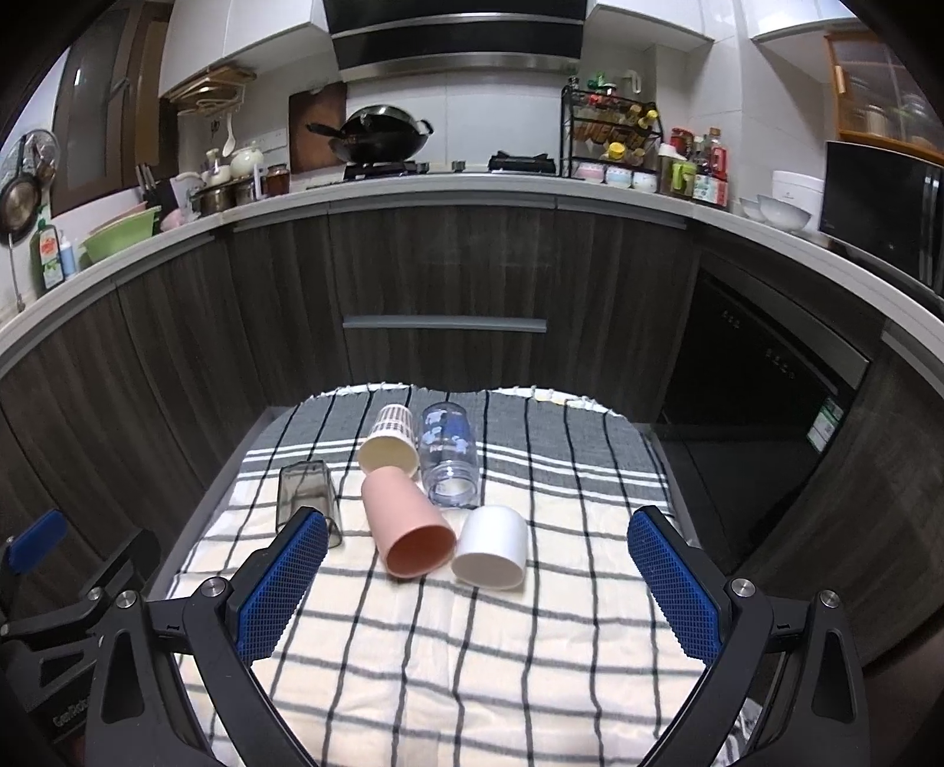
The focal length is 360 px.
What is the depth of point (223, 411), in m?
0.930
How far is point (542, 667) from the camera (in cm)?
24.8
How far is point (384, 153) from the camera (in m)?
0.898
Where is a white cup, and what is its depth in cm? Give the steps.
Location: (489, 557)
Edge pixels: (458, 542), (527, 551)
Size in pixels = sqrt((527 - 458)^2 + (551 - 542)^2) = 70 px
Actual size ≈ 6.0 cm
Depth = focal length * actual size / size in pixels = 360 * 6.0 / 70 = 30.9 cm
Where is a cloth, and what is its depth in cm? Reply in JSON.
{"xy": [568, 666], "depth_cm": 24.6}
